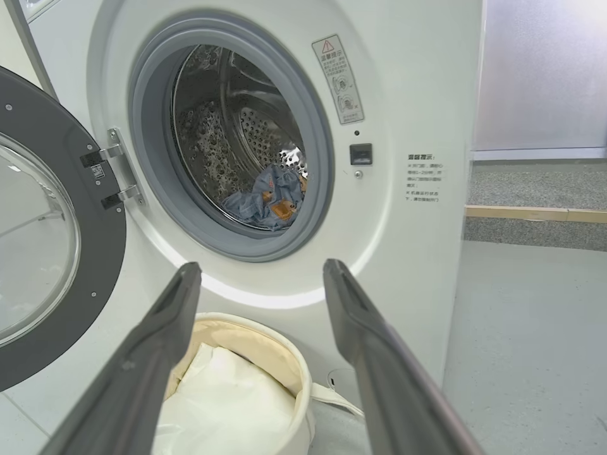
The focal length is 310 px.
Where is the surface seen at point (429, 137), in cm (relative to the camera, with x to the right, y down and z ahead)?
(11.5, -8.4, 30.4)

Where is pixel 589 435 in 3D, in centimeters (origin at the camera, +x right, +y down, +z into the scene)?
(46.5, 33.9, 53.6)

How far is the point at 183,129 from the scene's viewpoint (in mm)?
583

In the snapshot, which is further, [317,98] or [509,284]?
[509,284]

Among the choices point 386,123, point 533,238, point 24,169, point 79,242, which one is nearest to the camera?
point 386,123

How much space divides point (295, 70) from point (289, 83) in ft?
0.049

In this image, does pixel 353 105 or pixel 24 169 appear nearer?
pixel 353 105

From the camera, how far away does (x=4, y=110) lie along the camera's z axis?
1.184 feet

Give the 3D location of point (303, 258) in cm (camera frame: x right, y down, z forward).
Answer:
(-0.2, 4.7, 47.2)

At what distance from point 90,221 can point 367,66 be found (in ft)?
1.567

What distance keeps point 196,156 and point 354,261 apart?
40.6 centimetres

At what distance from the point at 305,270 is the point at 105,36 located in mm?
449

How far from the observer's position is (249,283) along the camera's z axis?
1.799ft

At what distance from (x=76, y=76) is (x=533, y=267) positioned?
1149 millimetres

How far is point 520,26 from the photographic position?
102.6cm

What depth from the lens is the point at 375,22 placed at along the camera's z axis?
27.5 centimetres

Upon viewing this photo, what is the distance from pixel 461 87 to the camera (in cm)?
27.7

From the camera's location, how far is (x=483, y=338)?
0.740 meters

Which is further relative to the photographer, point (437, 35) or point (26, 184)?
point (26, 184)

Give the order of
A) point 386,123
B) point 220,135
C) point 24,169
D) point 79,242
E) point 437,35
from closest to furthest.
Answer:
point 437,35, point 386,123, point 24,169, point 79,242, point 220,135

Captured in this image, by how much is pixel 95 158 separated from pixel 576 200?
121.9cm

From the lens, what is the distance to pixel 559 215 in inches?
37.10

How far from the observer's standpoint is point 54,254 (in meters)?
0.447
